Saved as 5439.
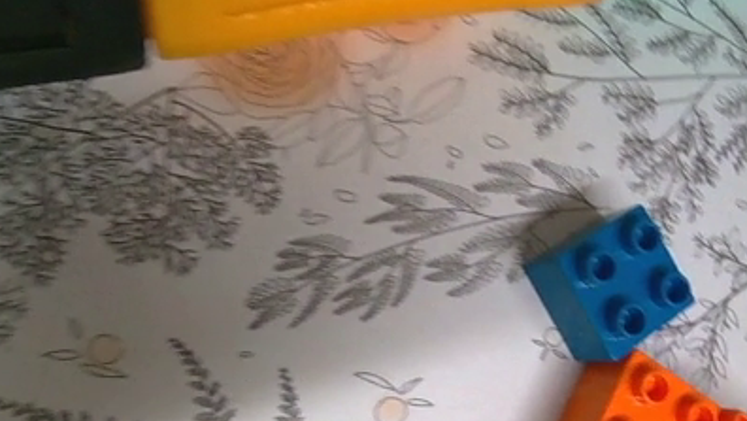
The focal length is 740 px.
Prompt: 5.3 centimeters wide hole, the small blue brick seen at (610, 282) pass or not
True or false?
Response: true

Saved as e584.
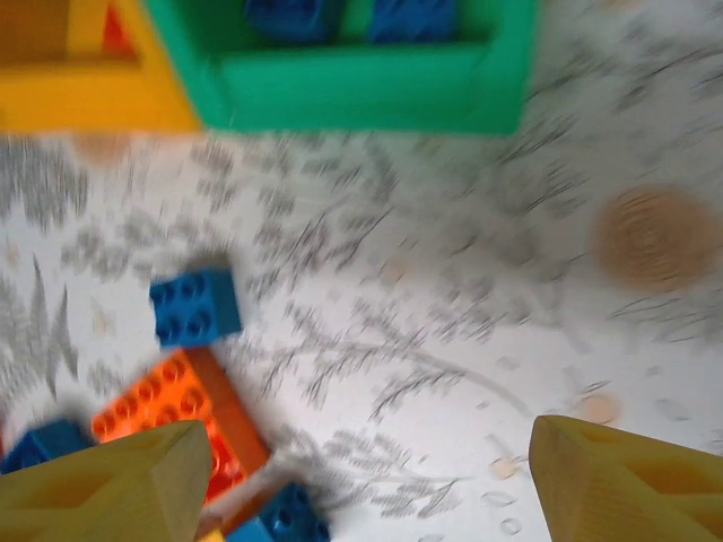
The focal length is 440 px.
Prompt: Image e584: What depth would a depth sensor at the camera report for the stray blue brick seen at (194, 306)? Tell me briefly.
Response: Somewhere near 19.1 centimeters.

